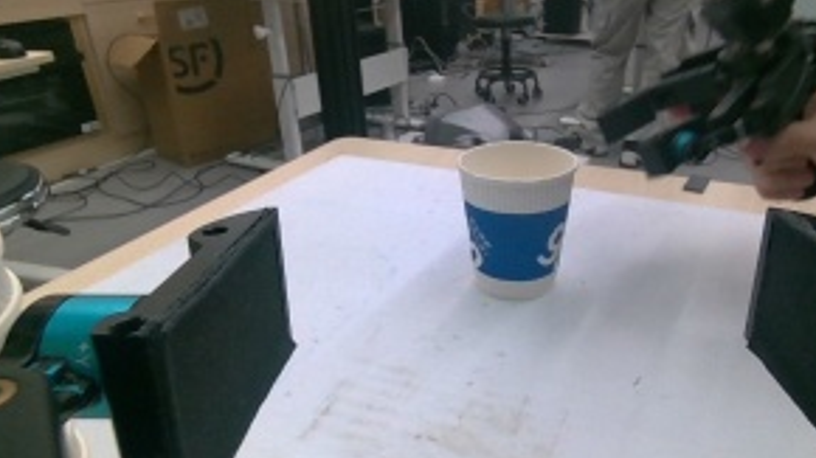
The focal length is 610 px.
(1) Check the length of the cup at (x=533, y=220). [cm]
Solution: 10.9
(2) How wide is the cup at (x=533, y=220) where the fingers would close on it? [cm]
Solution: 6.6
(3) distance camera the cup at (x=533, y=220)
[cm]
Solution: 38.8
